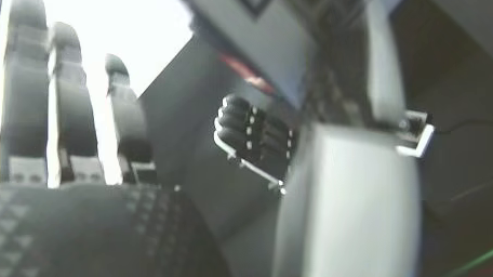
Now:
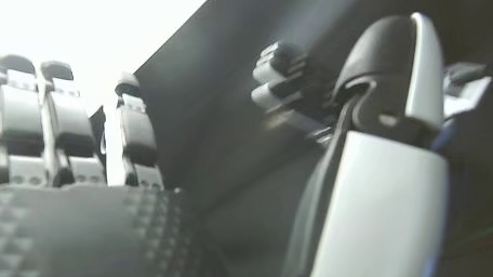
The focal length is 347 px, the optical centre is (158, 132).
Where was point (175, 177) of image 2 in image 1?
hidden
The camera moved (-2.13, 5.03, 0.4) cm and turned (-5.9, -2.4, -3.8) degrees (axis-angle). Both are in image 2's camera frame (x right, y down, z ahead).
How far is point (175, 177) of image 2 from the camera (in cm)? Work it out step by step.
Same point in image 1: hidden, so can't triangulate
Estimated depth: about 83.1 cm
